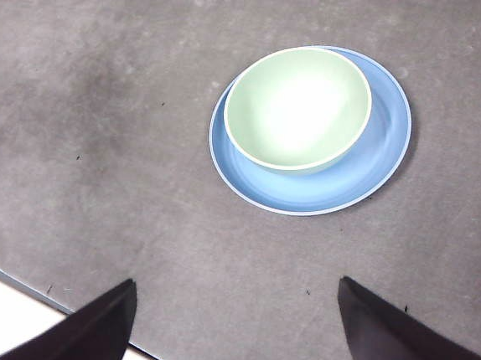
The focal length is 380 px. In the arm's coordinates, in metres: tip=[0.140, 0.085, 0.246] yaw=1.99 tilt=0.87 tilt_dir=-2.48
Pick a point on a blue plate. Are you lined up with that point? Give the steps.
Blue plate: pixel (333, 188)
Spot straight below the gripper: (308, 353)
Error right in the image ≈ 0.036 m
Error up in the image ≈ 0.149 m
Image right, in the arm's axes = (cos(yaw), sin(yaw)) = (cos(1.99), sin(1.99)) = (-0.407, 0.913)
Image up, in the arm's axes = (-sin(yaw), cos(yaw)) = (-0.913, -0.407)
Move = error right × image right + error up × image up = 0.036 × (-0.407, 0.913) + 0.149 × (-0.913, -0.407) = (-0.151, -0.028) m
New position = tip + move = (0.140, 0.085) + (-0.151, -0.028) = (-0.011, 0.057) m
Distance to move = √((-0.151)² + (-0.028)²) = 0.154 m
Lined up (within 0.02 m)? 0.154 ≥ 0.02, so no
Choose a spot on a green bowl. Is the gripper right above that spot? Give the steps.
Green bowl: pixel (298, 106)
Spot straight below the gripper: (308, 353)
Error right in the image ≈ 0.009 m, ignoring height (the point only appears left of the landing spot because of the viewpoint)
Error up in the image ≈ 0.256 m
Image right, in the arm's axes = (cos(yaw), sin(yaw)) = (cos(1.99), sin(1.99)) = (-0.407, 0.913)
Image up, in the arm's axes = (-sin(yaw), cos(yaw)) = (-0.913, -0.407)
Move = error right × image right + error up × image up = 0.009 × (-0.407, 0.913) + 0.256 × (-0.913, -0.407) = (-0.237, -0.096) m
New position = tip + move = (0.140, 0.085) + (-0.237, -0.096) = (-0.097, -0.011) m
Distance to move = √((-0.237)² + (-0.096)²) = 0.256 m
Lined up (within 0.02 m)? 0.256 ≥ 0.02, so no
